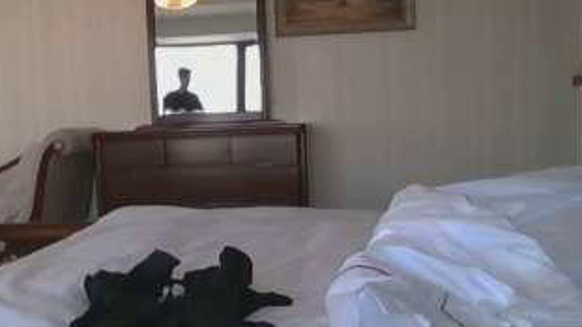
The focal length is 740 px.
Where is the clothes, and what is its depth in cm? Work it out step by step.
Location: (176, 299)
Edge pixels: (88, 301), (272, 291)
Span in pixels = √((272 − 88)² + (301 − 291)²) = 184 px
Physical span ≈ 28.3 cm
Depth = focal length × physical span / span in pixels = 740 × 28.3 / 184 = 113.8 cm
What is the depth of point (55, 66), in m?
4.321
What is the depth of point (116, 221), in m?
2.141
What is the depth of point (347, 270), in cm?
83.4
